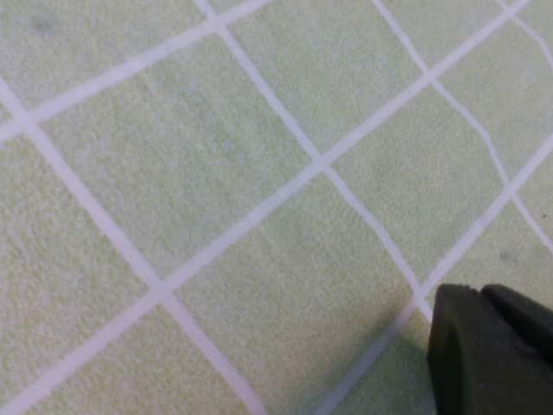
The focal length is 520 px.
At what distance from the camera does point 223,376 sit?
98 mm

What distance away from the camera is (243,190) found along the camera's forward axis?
0.363 ft

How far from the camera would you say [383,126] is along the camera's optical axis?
0.434 ft

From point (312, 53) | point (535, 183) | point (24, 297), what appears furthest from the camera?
point (535, 183)

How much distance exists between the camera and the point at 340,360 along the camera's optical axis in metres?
0.110

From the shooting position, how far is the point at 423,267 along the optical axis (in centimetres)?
12.6

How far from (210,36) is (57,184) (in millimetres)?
48

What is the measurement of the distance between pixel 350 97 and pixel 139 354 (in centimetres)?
7.8

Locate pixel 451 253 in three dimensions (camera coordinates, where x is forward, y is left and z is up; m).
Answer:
(0.132, -0.044, -0.012)

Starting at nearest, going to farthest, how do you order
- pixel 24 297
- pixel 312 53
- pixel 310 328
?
pixel 24 297 → pixel 310 328 → pixel 312 53

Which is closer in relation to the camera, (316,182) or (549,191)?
(316,182)

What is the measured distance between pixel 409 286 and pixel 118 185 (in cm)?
6.9

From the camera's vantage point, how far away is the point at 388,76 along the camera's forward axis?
0.138 m

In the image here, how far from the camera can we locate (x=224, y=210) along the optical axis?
4.24 inches

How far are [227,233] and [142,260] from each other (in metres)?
0.018

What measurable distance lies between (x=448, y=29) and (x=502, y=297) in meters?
0.084

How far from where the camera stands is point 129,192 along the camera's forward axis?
10.1 cm

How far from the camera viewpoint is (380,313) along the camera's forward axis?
4.61 inches

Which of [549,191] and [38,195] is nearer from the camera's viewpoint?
[38,195]

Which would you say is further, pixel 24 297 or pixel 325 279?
pixel 325 279

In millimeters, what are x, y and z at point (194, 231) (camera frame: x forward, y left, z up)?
(104, 16, -5)

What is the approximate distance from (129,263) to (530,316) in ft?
0.246

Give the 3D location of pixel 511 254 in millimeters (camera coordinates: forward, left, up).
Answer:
(141, -63, -13)
